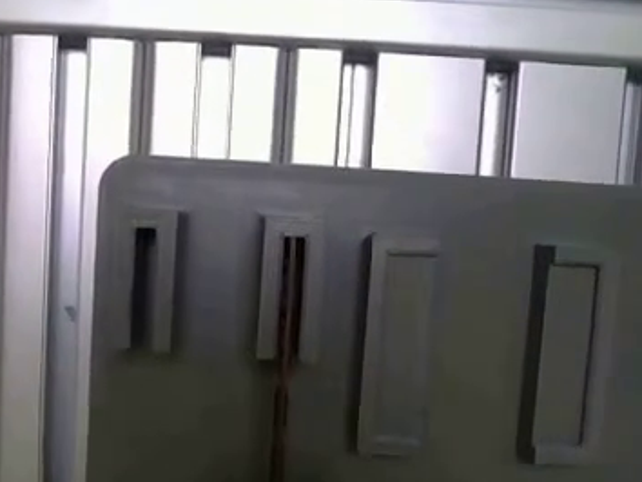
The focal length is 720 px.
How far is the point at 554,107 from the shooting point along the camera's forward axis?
210mm

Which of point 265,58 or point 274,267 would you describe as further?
point 265,58

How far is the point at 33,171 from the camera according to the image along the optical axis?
0.193 meters

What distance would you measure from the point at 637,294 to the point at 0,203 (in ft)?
0.580

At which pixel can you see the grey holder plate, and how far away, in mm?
(463, 218), 198 mm

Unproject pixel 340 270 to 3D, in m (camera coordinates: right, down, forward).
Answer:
(0.005, 0.008, 0.193)

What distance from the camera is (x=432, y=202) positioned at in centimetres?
19.7

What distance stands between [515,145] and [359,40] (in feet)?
0.170

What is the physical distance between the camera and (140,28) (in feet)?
0.642

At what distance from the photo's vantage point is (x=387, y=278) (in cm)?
19.1

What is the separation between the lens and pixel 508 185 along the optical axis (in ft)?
0.657

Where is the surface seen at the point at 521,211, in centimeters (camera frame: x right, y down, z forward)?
(5.3, -0.8, 20.0)

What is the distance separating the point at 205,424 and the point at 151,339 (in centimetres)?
3.0

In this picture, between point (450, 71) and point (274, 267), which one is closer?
point (274, 267)

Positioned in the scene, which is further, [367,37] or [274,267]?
[367,37]

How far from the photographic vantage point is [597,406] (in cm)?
19.8

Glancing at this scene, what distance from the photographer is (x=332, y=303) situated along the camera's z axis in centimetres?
19.3

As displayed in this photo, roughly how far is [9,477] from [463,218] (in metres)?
0.146
